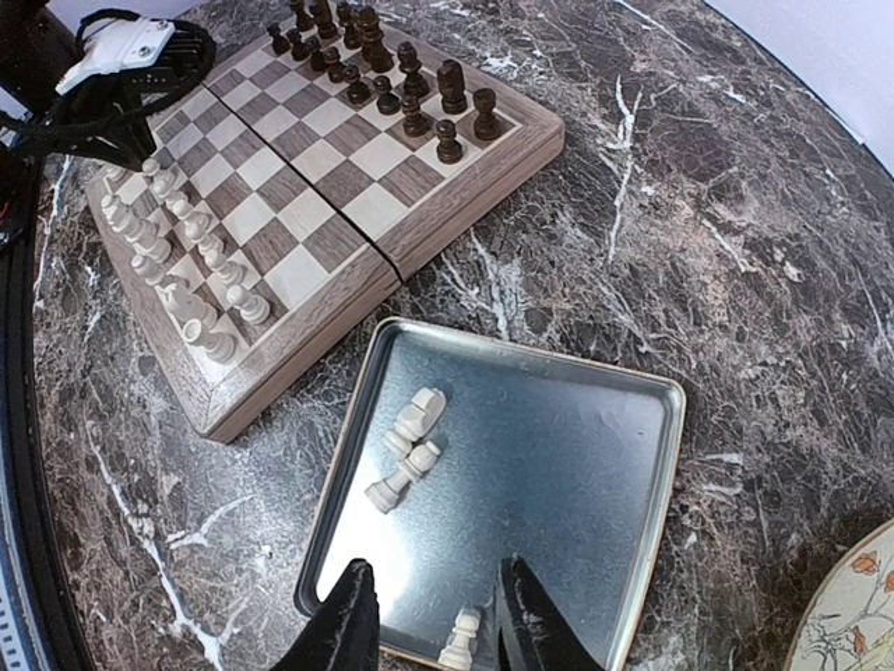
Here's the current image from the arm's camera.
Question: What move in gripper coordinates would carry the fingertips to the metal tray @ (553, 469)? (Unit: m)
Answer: 0.059 m to the right, 0.072 m down, 0.117 m forward

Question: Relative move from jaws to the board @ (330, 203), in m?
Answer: 0.064 m to the left, 0.040 m up, 0.223 m forward

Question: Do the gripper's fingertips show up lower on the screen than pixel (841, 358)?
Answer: yes

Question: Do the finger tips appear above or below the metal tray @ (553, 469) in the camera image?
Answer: below

